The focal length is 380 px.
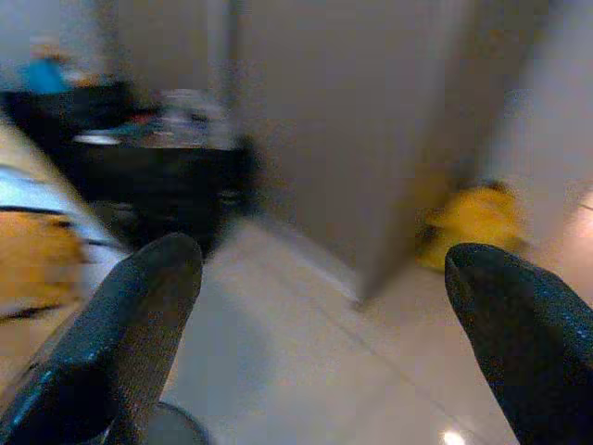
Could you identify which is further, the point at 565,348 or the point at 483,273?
the point at 483,273

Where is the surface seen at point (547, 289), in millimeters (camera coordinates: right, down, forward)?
(48, 14, 72)

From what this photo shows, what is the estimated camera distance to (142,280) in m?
0.072

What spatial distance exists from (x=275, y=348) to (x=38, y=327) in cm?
58.4

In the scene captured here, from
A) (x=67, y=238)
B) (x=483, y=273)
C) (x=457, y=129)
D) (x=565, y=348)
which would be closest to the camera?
(x=565, y=348)

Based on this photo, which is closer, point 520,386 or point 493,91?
point 520,386

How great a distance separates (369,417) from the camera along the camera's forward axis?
0.811 m

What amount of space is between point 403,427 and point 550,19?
101.3cm

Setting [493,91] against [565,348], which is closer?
[565,348]

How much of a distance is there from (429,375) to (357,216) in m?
0.414

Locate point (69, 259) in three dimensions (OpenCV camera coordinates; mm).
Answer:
(-248, 44, 409)

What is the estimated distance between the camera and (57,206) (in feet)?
1.372

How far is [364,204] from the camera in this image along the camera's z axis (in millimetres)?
926

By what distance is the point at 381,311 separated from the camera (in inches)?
39.53

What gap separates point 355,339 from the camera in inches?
36.71

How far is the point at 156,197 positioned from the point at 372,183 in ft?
1.789

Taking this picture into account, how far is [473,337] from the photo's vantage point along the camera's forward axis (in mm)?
90

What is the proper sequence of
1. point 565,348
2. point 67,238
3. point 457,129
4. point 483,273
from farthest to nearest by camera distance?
point 457,129, point 67,238, point 483,273, point 565,348

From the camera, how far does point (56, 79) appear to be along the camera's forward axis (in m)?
1.182

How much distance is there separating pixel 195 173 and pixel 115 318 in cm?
94.6

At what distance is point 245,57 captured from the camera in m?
1.019

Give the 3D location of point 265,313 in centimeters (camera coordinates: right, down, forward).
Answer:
(-7.9, 24.5, 96.6)

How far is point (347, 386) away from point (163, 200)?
2.090 feet
